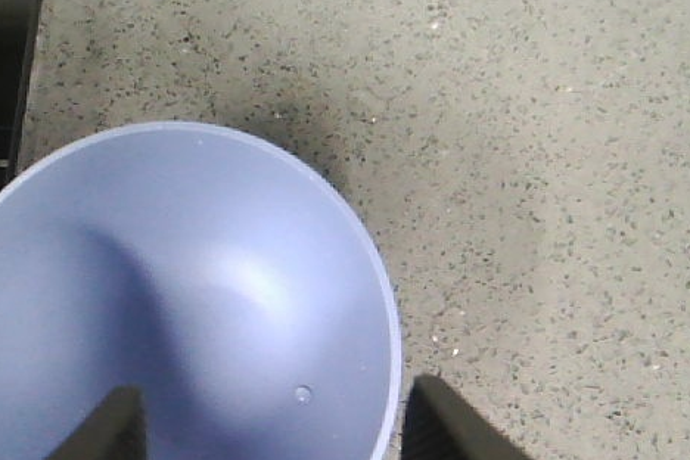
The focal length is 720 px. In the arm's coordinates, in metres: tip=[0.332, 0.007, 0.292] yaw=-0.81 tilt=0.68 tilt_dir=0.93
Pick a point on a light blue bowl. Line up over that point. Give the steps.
Light blue bowl: at (174, 260)
Going straight down, the gripper lands at: (335, 449)
Error right in the image ≈ -0.061 m
Error up in the image ≈ 0.073 m
Image right, in the arm's axes = (cos(yaw), sin(yaw)) = (cos(-0.81), sin(-0.81)) = (0.689, -0.724)
Image up, in the arm's axes = (-sin(yaw), cos(yaw)) = (0.724, 0.689)
Move = error right * image right + error up * image up = -0.061 * (0.689, -0.724) + 0.073 * (0.724, 0.689) = (0.011, 0.094) m
Goal = tip + move = (0.332, 0.007) + (0.011, 0.094) = (0.343, 0.101) m
Distance to move = sqrt(0.011^2 + 0.094^2) = 0.095 m
Lined up already (within 0.02 m)? 0.095 >= 0.02, so no
